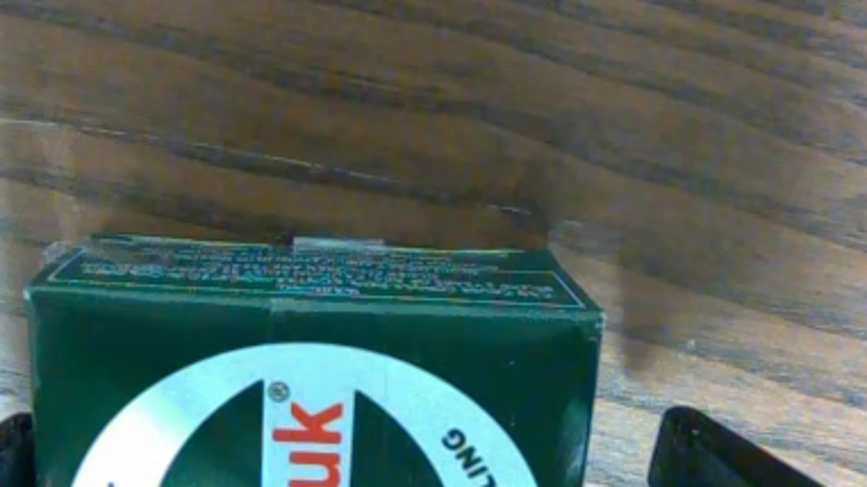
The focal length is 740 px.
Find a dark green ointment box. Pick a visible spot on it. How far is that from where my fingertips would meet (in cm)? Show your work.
Where the fingertips would meet: at (331, 450), depth ≈ 9.5 cm
Dark green ointment box: at (315, 399), depth ≈ 7.8 cm
Forward = object depth − fingertip depth = 7.8 − 9.5 = -1.7 cm
Right of the fingertips ≈ -0.2 cm
Down from the fingertips ≈ -1.2 cm
Straight-line distance = √(forward² + right² + down²) = √((-1.7)² + (-0.2)² + (-1.2)²) = 2.1 cm
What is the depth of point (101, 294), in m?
0.08
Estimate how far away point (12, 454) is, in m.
0.08
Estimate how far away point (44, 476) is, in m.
0.08
